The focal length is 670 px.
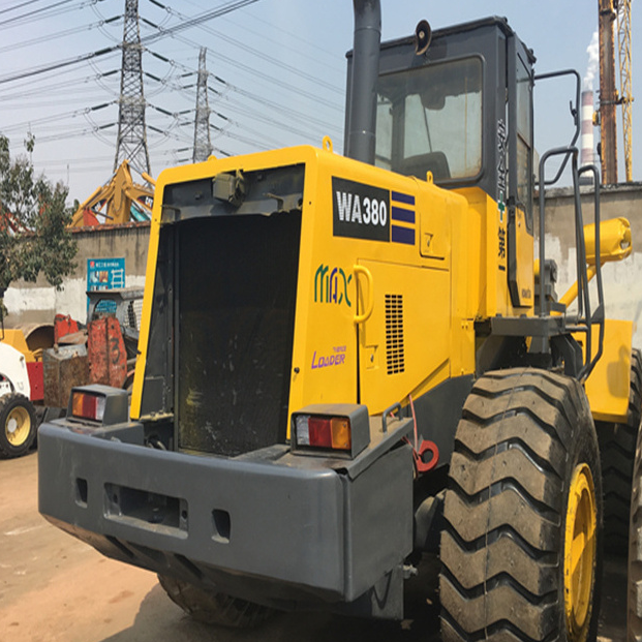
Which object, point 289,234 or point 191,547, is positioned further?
point 289,234

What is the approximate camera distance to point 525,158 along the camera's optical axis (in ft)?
15.0

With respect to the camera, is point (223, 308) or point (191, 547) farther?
point (223, 308)

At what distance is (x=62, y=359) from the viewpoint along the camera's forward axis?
1022 cm

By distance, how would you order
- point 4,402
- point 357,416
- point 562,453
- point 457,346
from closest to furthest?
1. point 357,416
2. point 562,453
3. point 457,346
4. point 4,402

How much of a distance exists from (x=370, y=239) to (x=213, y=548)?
4.97ft

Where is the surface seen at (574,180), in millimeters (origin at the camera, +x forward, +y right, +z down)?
(4023, 1528, -849)

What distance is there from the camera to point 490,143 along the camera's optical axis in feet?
12.8

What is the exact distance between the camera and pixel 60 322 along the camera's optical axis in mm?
13690

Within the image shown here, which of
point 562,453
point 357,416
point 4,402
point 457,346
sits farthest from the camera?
point 4,402

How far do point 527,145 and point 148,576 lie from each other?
4.03 metres

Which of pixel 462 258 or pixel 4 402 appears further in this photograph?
pixel 4 402

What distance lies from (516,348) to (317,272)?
2120 mm

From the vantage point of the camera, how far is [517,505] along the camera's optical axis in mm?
2631

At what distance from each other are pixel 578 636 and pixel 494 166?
2502mm

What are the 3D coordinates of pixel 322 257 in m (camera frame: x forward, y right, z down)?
(2.83, 0.00, -0.27)

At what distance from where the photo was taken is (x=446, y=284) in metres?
3.65

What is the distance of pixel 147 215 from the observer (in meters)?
20.2

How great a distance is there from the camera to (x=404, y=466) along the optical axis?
8.66ft

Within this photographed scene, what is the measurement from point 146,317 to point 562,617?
91.0 inches

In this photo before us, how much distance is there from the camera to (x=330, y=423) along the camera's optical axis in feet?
7.89

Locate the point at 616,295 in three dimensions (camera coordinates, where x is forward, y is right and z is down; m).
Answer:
(10.34, 4.58, -0.40)

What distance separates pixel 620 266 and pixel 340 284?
8.63m
